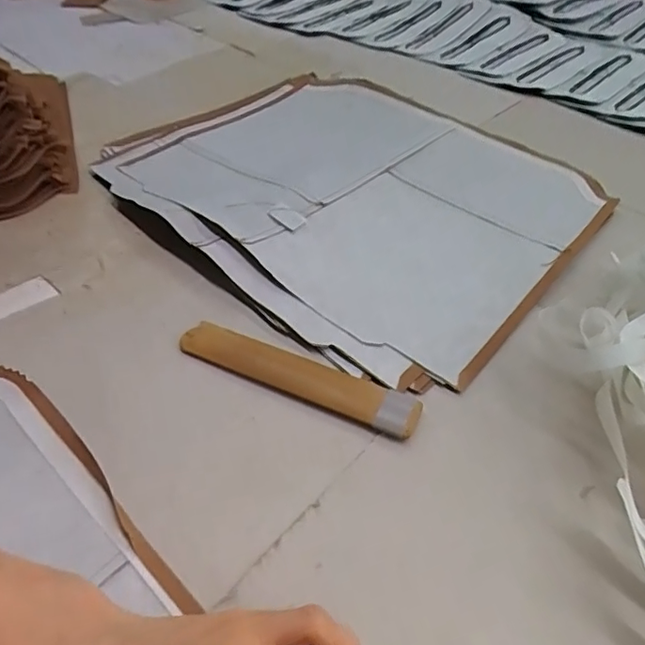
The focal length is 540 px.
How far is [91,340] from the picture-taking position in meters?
0.388

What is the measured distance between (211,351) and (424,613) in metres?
0.212

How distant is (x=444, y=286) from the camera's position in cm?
41.3

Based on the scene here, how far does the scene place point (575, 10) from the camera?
89.4cm

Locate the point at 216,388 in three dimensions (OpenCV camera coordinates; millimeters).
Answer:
(-71, 45, 363)

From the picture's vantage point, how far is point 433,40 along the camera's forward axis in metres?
0.842

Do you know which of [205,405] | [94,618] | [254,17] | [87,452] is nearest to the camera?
[94,618]

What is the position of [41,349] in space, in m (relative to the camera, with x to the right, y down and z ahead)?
(-0.197, 0.019, 0.379)

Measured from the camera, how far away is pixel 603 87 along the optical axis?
27.56 inches

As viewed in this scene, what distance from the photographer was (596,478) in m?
0.312

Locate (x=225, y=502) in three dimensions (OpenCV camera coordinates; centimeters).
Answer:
(-5.5, 10.1, 30.4)

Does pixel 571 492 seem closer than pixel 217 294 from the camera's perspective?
Yes

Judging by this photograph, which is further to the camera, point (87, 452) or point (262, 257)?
point (262, 257)

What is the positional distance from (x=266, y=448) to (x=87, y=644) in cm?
13.9

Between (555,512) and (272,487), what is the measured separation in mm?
158

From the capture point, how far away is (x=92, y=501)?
0.996ft

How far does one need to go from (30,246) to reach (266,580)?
363mm

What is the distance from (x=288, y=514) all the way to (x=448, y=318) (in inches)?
7.16

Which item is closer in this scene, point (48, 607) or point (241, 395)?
point (48, 607)

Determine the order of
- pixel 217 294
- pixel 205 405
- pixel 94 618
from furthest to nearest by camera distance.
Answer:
pixel 217 294 > pixel 205 405 > pixel 94 618

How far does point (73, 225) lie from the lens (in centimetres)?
49.8

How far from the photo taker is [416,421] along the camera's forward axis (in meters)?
0.338

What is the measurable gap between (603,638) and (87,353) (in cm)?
34.8
